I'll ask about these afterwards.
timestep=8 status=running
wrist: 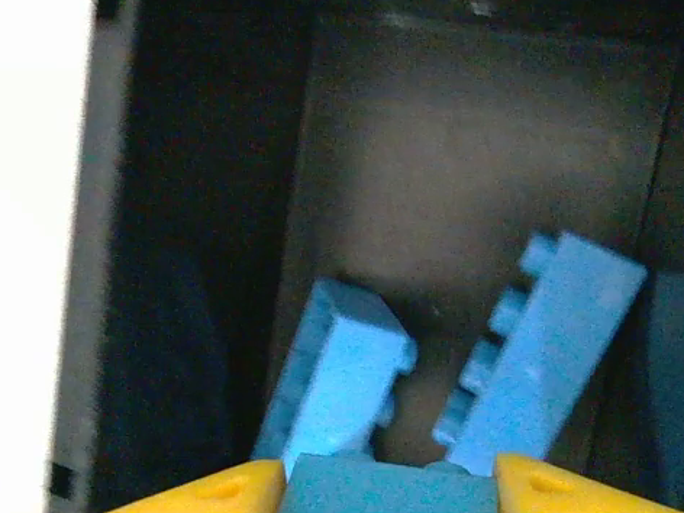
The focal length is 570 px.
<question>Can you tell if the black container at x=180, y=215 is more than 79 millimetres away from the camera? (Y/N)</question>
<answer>Y</answer>
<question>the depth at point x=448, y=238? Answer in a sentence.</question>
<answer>Measured from the camera, point x=448, y=238 is 159 millimetres away.</answer>
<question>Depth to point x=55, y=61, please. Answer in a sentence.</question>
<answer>The camera is separated from point x=55, y=61 by 200 millimetres.</answer>
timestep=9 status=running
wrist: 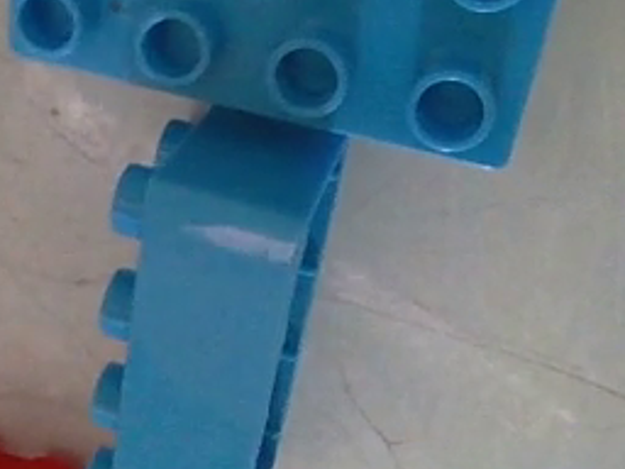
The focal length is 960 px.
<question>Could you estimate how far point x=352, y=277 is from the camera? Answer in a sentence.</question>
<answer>From the viewpoint of this photo, point x=352, y=277 is 146 millimetres away.</answer>
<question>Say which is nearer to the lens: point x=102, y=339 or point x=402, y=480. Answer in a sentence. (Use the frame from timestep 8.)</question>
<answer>Of point x=102, y=339 and point x=402, y=480, nearest the camera position is point x=402, y=480.</answer>
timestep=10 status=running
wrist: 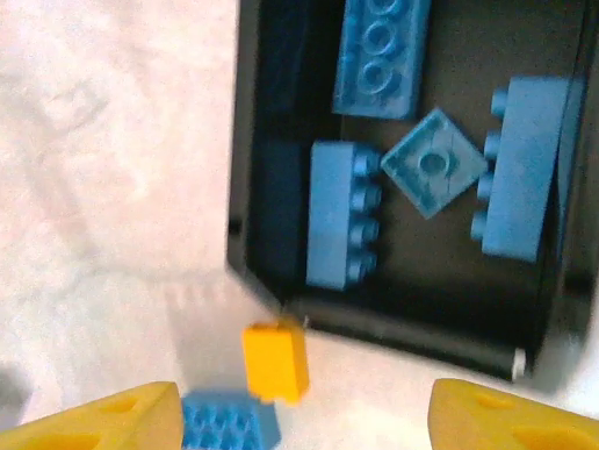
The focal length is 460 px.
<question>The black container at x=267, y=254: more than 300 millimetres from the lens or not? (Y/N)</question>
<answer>N</answer>
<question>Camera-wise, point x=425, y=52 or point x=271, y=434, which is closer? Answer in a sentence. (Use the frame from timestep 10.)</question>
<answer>Of point x=425, y=52 and point x=271, y=434, the shallower in depth is point x=425, y=52.</answer>
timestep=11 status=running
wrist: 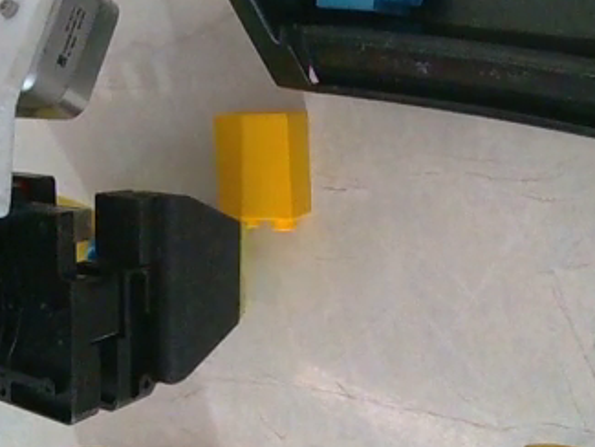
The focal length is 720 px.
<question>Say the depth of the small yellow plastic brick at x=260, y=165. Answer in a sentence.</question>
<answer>From the viewpoint of this photo, the small yellow plastic brick at x=260, y=165 is 260 millimetres away.</answer>
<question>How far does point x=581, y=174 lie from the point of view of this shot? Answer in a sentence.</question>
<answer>The distance from the camera to point x=581, y=174 comes out to 222 millimetres.</answer>
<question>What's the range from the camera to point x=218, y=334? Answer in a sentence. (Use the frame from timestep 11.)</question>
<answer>Point x=218, y=334 appears at a camera distance of 239 millimetres.</answer>
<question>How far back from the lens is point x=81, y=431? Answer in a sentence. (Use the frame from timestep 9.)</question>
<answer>By my estimate, point x=81, y=431 is 173 millimetres from the camera.</answer>
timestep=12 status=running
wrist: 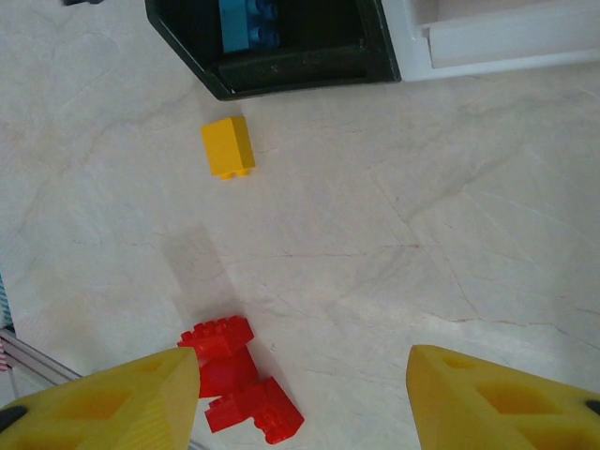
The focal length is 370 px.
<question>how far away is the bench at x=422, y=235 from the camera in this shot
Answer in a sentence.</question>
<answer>From the viewpoint of this photo, the bench at x=422, y=235 is 228 millimetres away.</answer>
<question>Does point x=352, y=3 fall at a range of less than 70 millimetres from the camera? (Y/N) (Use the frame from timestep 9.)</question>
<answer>N</answer>
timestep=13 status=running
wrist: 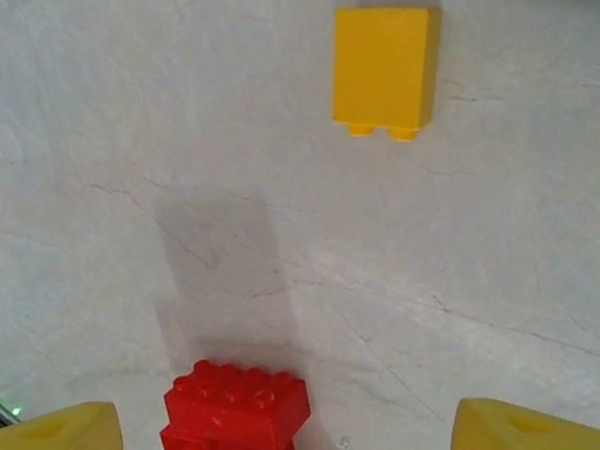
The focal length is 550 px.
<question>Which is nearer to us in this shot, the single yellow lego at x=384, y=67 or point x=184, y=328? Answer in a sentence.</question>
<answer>Looking at the single yellow lego at x=384, y=67 and point x=184, y=328, the camera sits closer to the single yellow lego at x=384, y=67.</answer>
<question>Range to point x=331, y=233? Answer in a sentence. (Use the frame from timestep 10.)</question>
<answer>Point x=331, y=233 appears at a camera distance of 203 millimetres.</answer>
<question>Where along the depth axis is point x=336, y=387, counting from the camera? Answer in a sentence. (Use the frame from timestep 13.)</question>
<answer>The depth of point x=336, y=387 is 251 millimetres.</answer>
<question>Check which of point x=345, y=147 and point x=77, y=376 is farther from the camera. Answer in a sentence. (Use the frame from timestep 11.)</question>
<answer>Ranking point x=345, y=147 and point x=77, y=376 by depth, the farther comes out as point x=345, y=147.</answer>
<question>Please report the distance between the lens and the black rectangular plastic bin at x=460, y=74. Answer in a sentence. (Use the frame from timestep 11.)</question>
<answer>The black rectangular plastic bin at x=460, y=74 is at a depth of 195 millimetres.</answer>
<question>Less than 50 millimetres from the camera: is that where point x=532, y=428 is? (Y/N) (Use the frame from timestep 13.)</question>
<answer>N</answer>
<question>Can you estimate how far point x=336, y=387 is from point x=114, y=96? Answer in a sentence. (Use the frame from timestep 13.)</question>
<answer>The straight-line distance between point x=114, y=96 and point x=336, y=387 is 175 millimetres.</answer>
